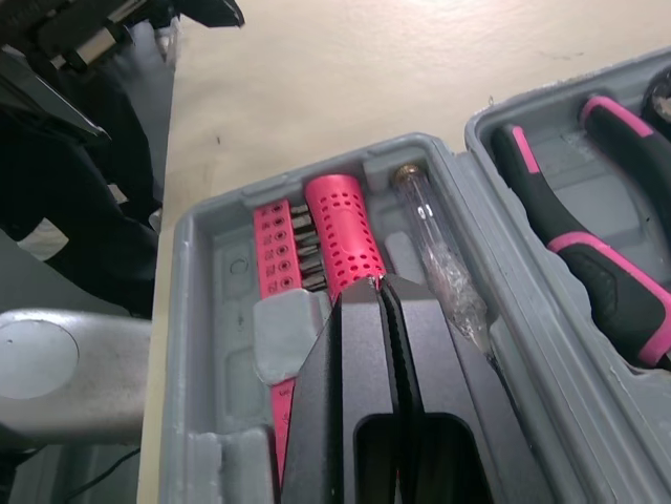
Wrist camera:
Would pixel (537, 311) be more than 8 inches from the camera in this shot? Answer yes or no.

No

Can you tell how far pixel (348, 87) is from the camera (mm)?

237 millimetres

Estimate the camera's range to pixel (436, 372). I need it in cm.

6.4 centimetres

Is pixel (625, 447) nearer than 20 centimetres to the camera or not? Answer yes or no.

Yes

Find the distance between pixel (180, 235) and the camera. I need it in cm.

17.4 centimetres

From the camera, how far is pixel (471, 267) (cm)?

13.8 centimetres

